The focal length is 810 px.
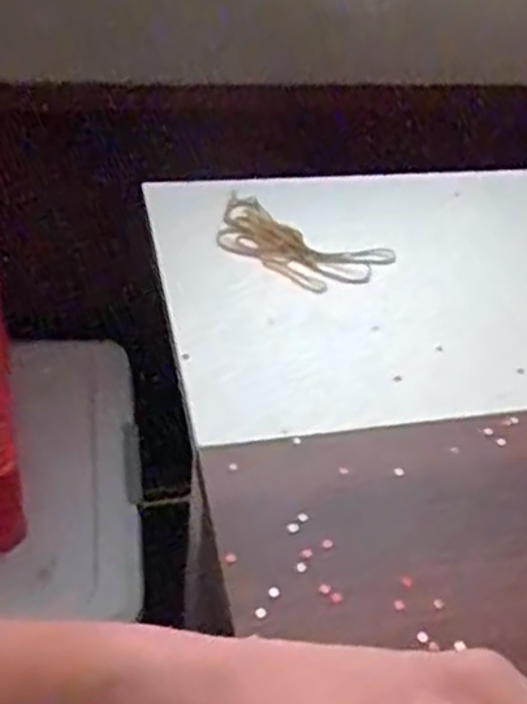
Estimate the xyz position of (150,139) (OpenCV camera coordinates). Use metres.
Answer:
(-0.129, -0.242, 0.926)

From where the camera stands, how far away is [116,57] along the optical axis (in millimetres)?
781

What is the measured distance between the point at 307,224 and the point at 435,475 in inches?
11.82

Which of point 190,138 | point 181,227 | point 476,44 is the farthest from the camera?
point 476,44

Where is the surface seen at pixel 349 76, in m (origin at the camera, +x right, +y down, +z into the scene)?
(0.109, -0.351, 1.025)

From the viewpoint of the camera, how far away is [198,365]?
0.538 meters

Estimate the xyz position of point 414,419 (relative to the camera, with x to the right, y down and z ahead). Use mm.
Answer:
(97, 44, 523)

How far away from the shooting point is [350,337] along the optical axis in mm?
568

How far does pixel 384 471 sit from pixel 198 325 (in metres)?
0.172

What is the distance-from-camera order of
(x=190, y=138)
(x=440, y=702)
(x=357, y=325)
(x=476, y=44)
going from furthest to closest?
(x=476, y=44) → (x=190, y=138) → (x=357, y=325) → (x=440, y=702)

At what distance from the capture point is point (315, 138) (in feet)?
3.458

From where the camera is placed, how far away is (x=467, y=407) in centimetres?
53.1

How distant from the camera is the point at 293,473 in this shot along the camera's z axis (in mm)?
474

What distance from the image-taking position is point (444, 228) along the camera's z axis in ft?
2.246

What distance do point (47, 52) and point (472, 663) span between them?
0.572 m

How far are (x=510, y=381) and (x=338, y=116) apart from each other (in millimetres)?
611

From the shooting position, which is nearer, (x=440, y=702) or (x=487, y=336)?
(x=440, y=702)

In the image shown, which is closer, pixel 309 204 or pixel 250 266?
pixel 250 266

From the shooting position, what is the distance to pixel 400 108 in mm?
1075

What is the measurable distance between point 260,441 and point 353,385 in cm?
7.9

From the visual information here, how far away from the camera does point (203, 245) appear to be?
0.636 m

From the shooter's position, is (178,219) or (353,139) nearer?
(178,219)

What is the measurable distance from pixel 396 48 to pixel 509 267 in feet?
1.604
